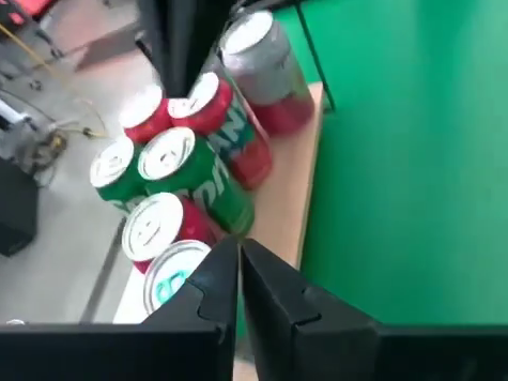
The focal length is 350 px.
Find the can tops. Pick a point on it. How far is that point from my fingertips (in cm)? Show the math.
Where the fingertips would meet: pixel (238, 252), depth ≈ 11.0 cm
Can tops: pixel (171, 156), depth ≈ 27.3 cm
Forward = object depth - fingertip depth = 27.3 - 11.0 = 16.3 cm
Right of the fingertips ≈ -3.7 cm
Down from the fingertips ≈ -4.6 cm
Distance = sqrt(forward^2 + right^2 + down^2) = sqrt(16.3^2 + (-3.7)^2 + (-4.6)^2) = 17.3 cm
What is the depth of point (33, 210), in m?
2.37
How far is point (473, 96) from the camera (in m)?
0.35
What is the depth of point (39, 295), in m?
1.88
